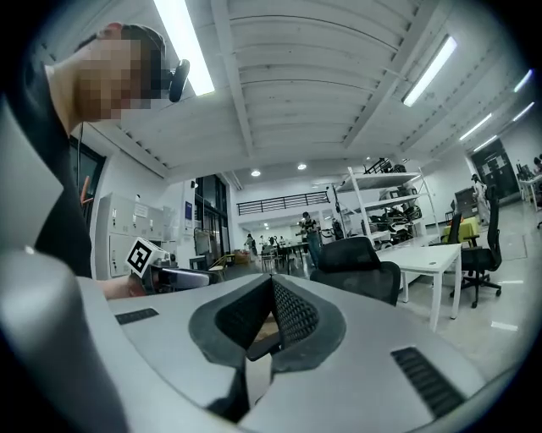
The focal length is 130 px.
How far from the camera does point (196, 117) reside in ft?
4.594

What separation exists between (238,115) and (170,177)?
2.024 m

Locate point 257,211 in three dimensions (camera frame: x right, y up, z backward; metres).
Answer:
(-0.603, -0.044, -5.621)

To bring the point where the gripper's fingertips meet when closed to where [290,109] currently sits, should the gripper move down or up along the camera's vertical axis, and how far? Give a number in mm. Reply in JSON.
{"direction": "up", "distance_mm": 1508}

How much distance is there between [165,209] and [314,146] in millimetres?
2958

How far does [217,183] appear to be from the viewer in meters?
5.468

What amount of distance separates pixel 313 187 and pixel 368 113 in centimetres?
446.4

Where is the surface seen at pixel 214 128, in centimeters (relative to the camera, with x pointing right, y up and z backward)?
(-85.9, 126.1, -167.4)

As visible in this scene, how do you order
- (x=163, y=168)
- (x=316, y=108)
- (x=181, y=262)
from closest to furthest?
(x=316, y=108) < (x=181, y=262) < (x=163, y=168)

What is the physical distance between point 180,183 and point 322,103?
3459 mm

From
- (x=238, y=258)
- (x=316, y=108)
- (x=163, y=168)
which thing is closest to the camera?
(x=316, y=108)

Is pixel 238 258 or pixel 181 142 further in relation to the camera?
pixel 238 258

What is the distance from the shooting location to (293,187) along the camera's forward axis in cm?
584.2

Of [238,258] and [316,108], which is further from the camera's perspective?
[238,258]

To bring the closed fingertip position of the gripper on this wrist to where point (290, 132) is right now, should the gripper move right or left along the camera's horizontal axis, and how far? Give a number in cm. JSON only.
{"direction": "right", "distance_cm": 36.0}

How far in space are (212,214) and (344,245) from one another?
5038 mm

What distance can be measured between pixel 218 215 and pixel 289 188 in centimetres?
334.7

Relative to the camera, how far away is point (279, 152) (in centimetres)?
231.2

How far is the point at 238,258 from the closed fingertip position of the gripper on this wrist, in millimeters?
5808

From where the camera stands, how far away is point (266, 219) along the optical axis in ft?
17.875

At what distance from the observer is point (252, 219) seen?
545.9 centimetres

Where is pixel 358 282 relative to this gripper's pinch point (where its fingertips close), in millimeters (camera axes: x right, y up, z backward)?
(482, -342, -447)

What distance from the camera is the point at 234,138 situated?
77.25 inches

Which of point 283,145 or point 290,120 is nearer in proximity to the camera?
point 290,120

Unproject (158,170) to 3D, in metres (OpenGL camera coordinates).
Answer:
(-2.204, 0.781, -1.979)

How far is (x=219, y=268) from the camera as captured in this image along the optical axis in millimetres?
2586

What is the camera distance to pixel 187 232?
283.8 centimetres
